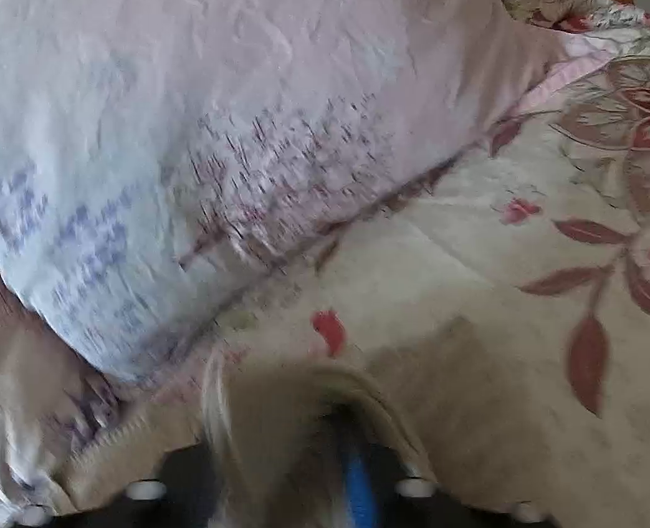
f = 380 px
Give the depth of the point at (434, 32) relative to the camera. 16.0 cm
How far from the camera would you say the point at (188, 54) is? 14.9 cm
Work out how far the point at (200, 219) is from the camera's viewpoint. 20.1 cm
